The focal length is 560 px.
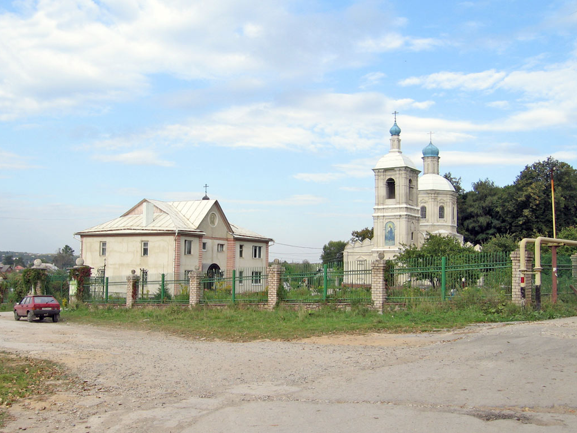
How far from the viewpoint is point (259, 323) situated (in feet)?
62.0

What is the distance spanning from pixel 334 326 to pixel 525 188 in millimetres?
47504

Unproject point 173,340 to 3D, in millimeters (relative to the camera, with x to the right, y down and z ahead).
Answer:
(-3350, 3604, 16211)

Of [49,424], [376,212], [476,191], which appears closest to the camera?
[49,424]

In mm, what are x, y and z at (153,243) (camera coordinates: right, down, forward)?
(-9309, 1876, 38310)

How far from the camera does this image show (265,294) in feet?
76.5

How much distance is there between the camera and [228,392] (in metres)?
8.54

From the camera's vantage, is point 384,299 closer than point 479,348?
No

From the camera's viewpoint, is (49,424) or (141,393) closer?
(49,424)

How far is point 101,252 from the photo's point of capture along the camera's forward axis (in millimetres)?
40436

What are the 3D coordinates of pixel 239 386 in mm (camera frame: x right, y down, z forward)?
(-792, 2744, 9034)

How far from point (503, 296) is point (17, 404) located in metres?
14.3

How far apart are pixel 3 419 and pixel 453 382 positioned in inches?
252

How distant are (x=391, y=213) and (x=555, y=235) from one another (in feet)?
53.4

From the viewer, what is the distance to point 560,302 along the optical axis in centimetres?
1844

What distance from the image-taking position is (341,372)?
976 cm

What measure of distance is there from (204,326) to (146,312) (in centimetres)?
673

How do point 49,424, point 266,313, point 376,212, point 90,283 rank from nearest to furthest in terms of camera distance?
point 49,424, point 266,313, point 90,283, point 376,212

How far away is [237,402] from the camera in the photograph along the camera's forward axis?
310 inches

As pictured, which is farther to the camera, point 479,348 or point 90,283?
point 90,283

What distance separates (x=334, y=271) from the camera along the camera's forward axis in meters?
21.1

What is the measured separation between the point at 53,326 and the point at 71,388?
14.1 metres

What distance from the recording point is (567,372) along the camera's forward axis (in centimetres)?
880
